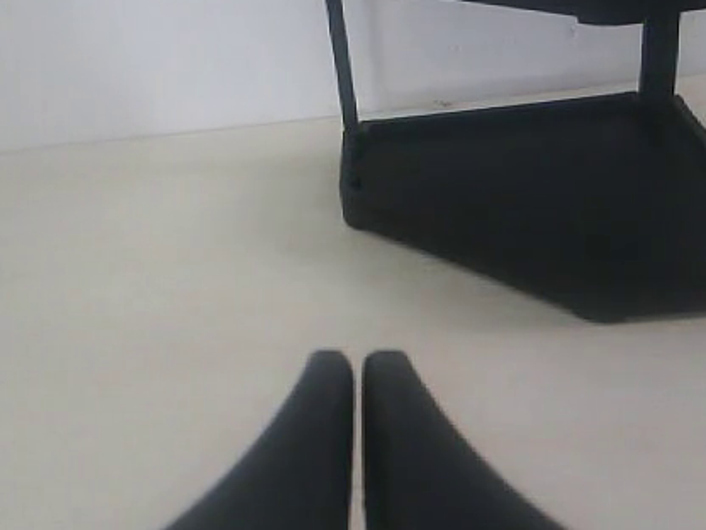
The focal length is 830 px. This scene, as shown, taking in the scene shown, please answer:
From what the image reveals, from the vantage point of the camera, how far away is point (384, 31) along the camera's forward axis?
0.650 metres

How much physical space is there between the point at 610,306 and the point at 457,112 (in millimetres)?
254

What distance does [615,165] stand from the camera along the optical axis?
54.4cm

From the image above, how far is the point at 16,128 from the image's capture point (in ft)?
2.352

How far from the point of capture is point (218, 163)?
0.654m

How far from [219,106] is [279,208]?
15.7 cm

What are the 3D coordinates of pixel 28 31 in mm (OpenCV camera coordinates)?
(-259, -186, 666)

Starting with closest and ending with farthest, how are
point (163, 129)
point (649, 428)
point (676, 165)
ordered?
point (649, 428)
point (676, 165)
point (163, 129)

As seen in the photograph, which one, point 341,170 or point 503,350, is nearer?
point 503,350

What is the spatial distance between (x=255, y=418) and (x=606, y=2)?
24.8 cm

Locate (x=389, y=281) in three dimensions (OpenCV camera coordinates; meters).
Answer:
(0.021, 0.009, 0.488)

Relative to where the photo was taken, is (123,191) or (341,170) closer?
(341,170)

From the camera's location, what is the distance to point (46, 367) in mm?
470

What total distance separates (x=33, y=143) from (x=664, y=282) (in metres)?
0.539

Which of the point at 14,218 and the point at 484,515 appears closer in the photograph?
the point at 484,515

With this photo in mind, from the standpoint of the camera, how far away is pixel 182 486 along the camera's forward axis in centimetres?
38.2

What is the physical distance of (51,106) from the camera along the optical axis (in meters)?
0.703

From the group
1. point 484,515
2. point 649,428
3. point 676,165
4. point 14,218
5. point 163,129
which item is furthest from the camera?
point 163,129

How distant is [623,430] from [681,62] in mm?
390

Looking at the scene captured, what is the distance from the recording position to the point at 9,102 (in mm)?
703

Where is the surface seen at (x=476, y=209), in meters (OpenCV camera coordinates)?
(0.077, -0.035, 0.521)

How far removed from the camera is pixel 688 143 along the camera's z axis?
54.7cm

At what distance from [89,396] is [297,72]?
1.098ft
